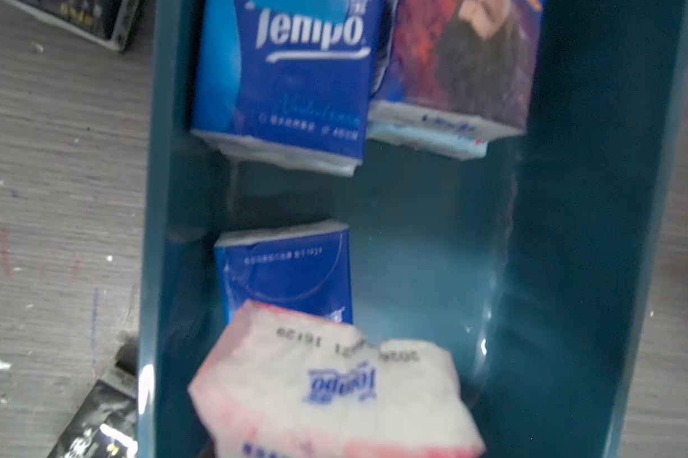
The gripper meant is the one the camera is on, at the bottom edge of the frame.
| remaining TCP advance to the storage box at (591, 243) | 5.7 cm. |
| in-hand camera vertical offset from the gripper axis to the storage box at (591, 243) | Up 1.8 cm. |
| left or right from the gripper to the storage box at (591, 243) | Right. |
